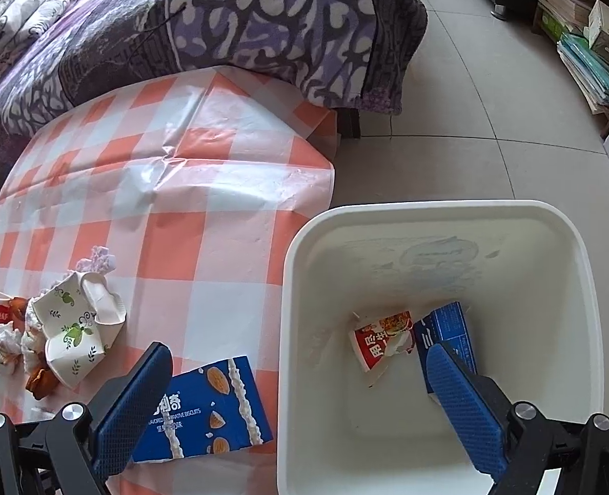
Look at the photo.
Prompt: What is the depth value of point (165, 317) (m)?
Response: approx. 0.21 meters

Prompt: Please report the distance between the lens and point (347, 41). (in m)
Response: approx. 0.32 meters

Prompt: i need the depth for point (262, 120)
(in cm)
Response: approx. 30 centimeters

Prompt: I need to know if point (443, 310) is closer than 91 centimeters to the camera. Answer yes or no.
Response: yes

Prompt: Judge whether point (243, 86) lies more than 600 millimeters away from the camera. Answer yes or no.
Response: no

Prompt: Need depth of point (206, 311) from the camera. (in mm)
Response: approx. 209 millimeters

